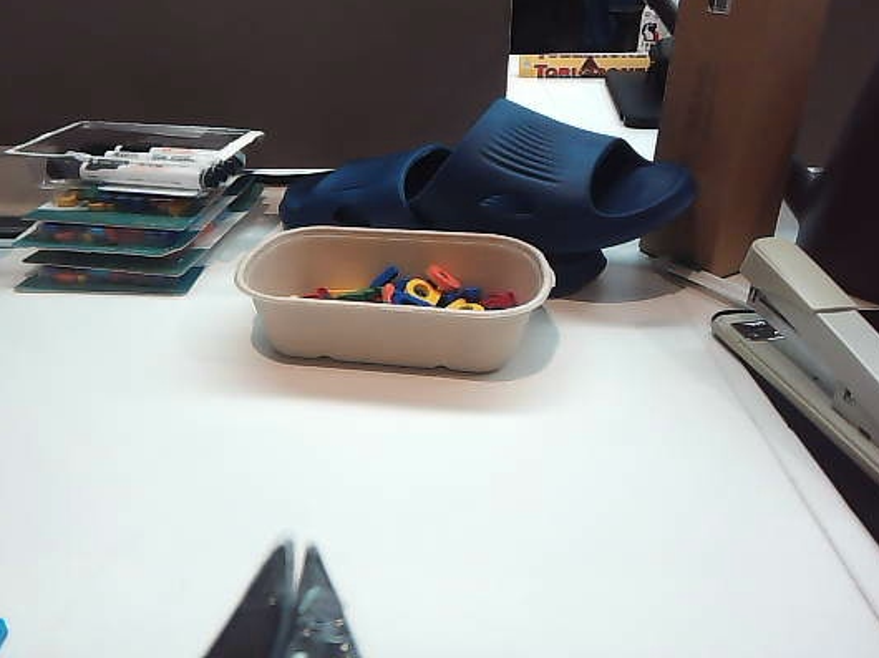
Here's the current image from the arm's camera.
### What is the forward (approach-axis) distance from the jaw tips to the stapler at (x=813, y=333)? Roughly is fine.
About 10 in.

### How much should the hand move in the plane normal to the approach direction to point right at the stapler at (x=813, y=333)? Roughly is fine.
9 in right, 6 in down.

